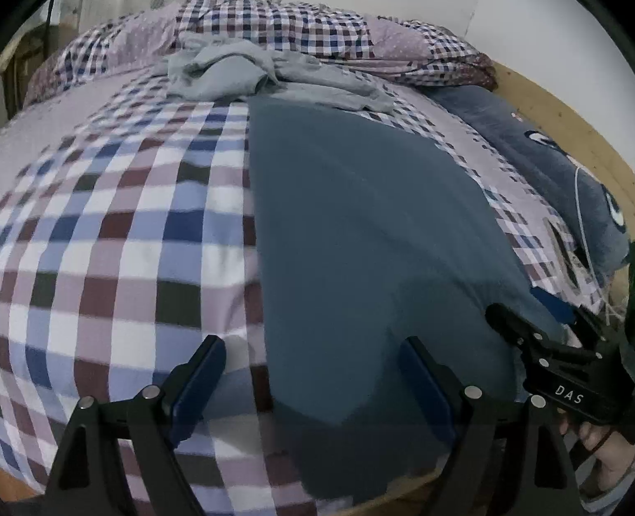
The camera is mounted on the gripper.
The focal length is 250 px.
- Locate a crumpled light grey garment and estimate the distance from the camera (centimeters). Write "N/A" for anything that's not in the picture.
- column 241, row 75, 27.0 cm
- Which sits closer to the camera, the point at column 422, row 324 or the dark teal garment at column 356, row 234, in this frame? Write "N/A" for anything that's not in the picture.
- the point at column 422, row 324
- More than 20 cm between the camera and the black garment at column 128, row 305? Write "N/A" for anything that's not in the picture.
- N/A
